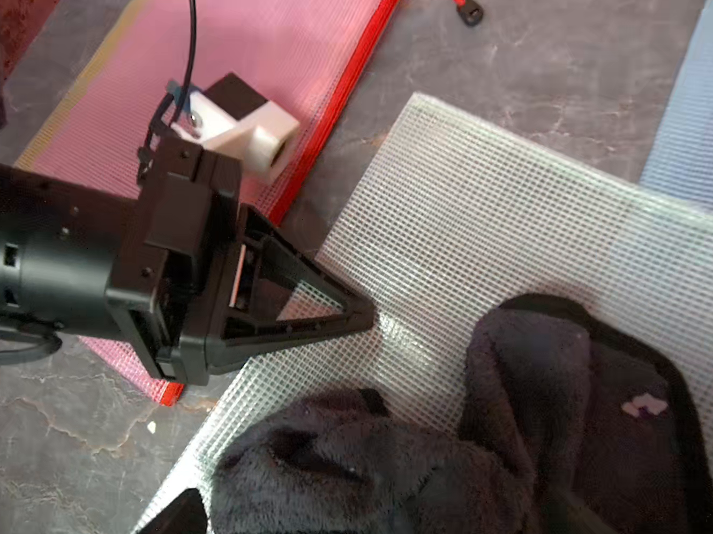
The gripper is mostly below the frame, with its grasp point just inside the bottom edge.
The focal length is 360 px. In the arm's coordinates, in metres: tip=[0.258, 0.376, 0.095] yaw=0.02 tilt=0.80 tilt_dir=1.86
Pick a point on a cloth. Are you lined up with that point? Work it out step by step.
Cloth: pixel (380, 523)
Going straight down, the gripper lands at: (405, 490)
Error right in the picture ≈ -0.010 m
Error up in the picture ≈ -0.012 m
Picture right, in the arm's axes = (cos(yaw), sin(yaw)) = (cos(0.02), sin(0.02)) = (1.000, 0.020)
Picture up, in the arm's axes = (-sin(yaw), cos(yaw)) = (-0.020, 1.000)
Move = error right × picture right + error up × picture up = -0.010 × (1.000, 0.020) + (-0.012) × (-0.020, 1.000) = (-0.010, -0.012) m
Goal = tip + move = (0.258, 0.376) + (-0.010, -0.012) = (0.248, 0.364) m
Distance to move = √((-0.010)² + (-0.012)²) = 0.016 m
Lined up (within 0.02 m)? 0.016 < 0.02, so yes
